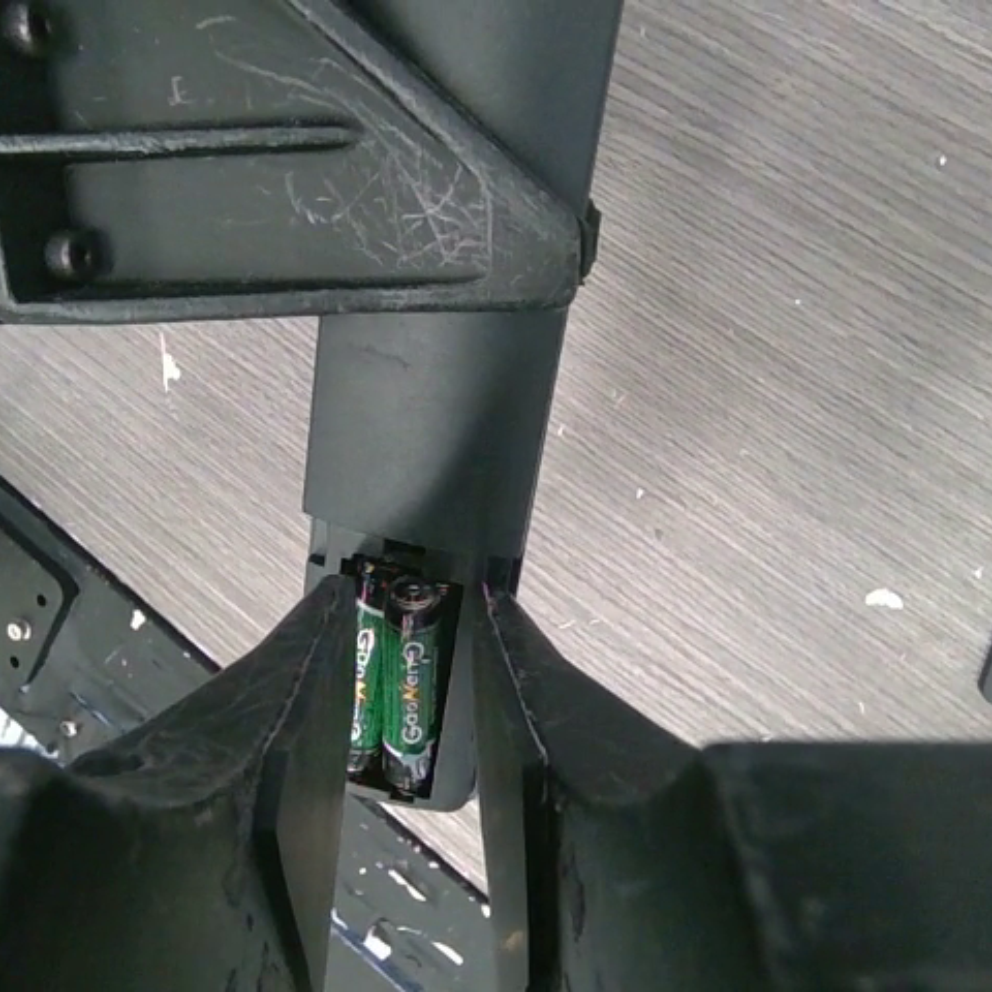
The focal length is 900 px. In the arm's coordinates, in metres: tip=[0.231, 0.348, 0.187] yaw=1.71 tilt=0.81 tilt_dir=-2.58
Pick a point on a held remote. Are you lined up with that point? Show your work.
Held remote: pixel (437, 445)
Where the gripper would land if lowered straight down: (415, 597)
Gap right in the picture ≈ 0.007 m
Gap up in the picture ≈ 0.026 m
Picture right, in the arm's axes = (cos(yaw), sin(yaw)) = (cos(1.71), sin(1.71)) = (-0.139, 0.990)
Picture up, in the arm's axes = (-sin(yaw), cos(yaw)) = (-0.990, -0.139)
Move = gap right × picture right + gap up × picture up = 0.007 × (-0.139, 0.990) + 0.026 × (-0.990, -0.139) = (-0.027, 0.003) m
Target = tip + move = (0.231, 0.348) + (-0.027, 0.003) = (0.204, 0.351) m
Length of the move = √((-0.027)² + 0.003²) = 0.027 m
Lined up (within 0.02 m)? 0.027 ≥ 0.02, so no
